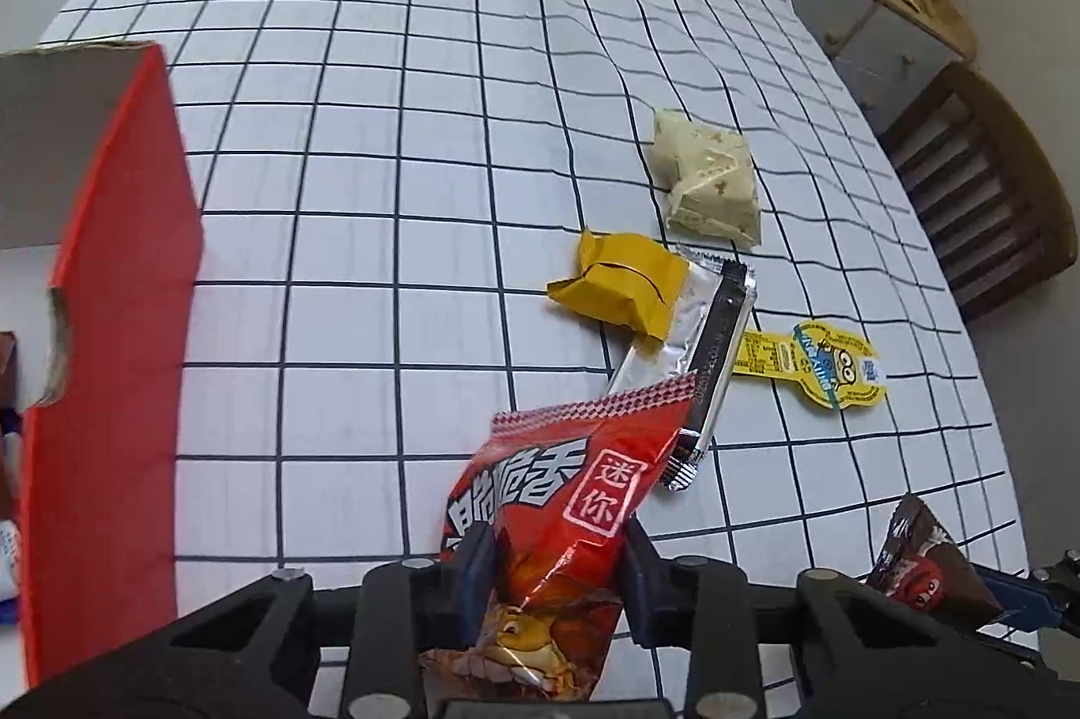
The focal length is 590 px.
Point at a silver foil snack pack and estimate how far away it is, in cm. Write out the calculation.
Location: (716, 296)
Edges: (628, 351), (727, 384)
Apparent size = √((727 - 628)² + (384 - 351)²) = 104 px
Real size ≈ 4.6 cm
Distance = focal length · real size / apparent size = 590 · 4.6 / 104 = 26.1 cm
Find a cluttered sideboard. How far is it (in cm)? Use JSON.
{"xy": [887, 36], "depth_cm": 74.8}
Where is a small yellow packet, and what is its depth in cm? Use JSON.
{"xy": [628, 279], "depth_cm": 25.2}
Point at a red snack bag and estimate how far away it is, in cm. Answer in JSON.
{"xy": [558, 479], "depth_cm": 13.7}
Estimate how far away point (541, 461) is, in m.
0.143
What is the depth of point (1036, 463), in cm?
75.6
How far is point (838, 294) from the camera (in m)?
0.341
